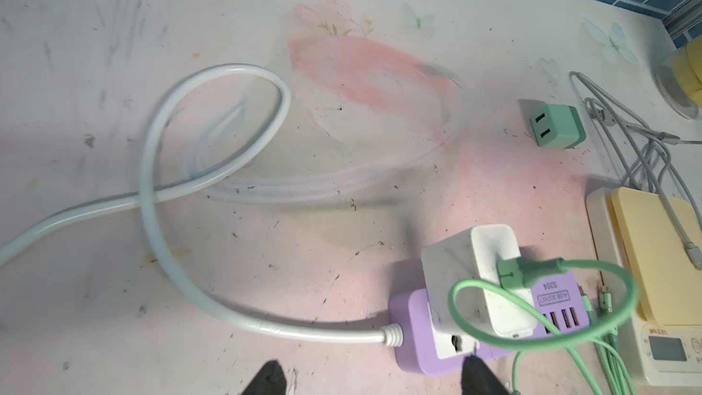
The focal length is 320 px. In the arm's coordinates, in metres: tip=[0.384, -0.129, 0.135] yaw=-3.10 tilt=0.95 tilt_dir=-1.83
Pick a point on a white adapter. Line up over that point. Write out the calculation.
White adapter: pixel (463, 256)
Spot straight below the gripper: (296, 347)
Gap right in the picture: about 0.073 m
Gap up in the picture: about 0.043 m
Picture right, in the arm's axes = (cos(yaw), sin(yaw)) = (cos(-3.10), sin(-3.10)) = (-0.999, -0.042)
Picture up, in the arm's axes = (-sin(yaw), cos(yaw)) = (0.042, -0.999)
Move = gap right * picture right + gap up * picture up = 0.073 * (-0.999, -0.042) + 0.043 * (0.042, -0.999) = (-0.071, -0.046) m
Target = tip + move = (0.384, -0.129) + (-0.071, -0.046) = (0.313, -0.175) m
Length of the move = sqrt((-0.071)^2 + (-0.046)^2) = 0.085 m
Already lined up (within 0.02 m)? 0.085 >= 0.02, so no
